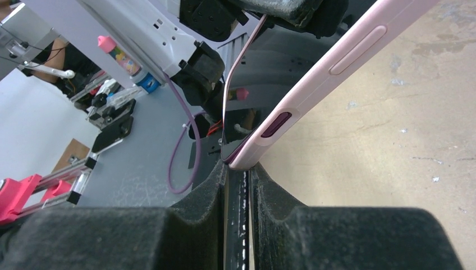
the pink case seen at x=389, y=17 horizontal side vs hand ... right
